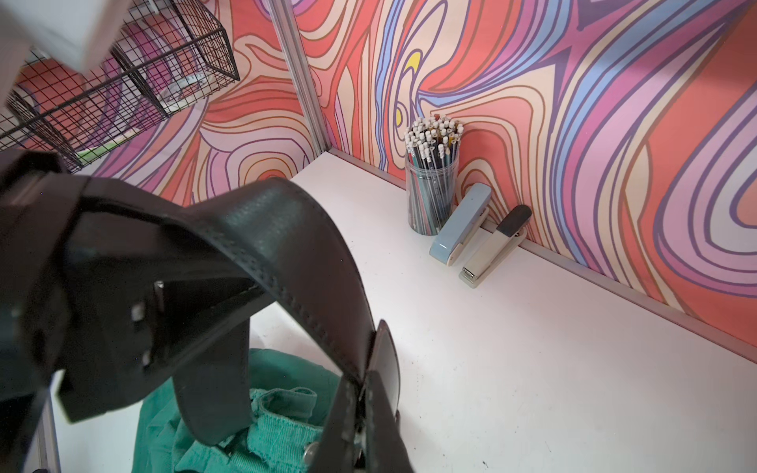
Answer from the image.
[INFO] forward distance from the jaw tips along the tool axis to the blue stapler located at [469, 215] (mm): 365
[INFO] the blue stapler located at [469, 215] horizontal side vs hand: right
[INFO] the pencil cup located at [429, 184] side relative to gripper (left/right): right
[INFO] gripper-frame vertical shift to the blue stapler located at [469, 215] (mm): 88 down
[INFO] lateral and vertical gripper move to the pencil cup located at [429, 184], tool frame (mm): 100 right, 35 down
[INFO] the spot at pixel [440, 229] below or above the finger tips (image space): above
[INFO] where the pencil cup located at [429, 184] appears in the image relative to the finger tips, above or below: above
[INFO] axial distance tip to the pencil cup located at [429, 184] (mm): 358
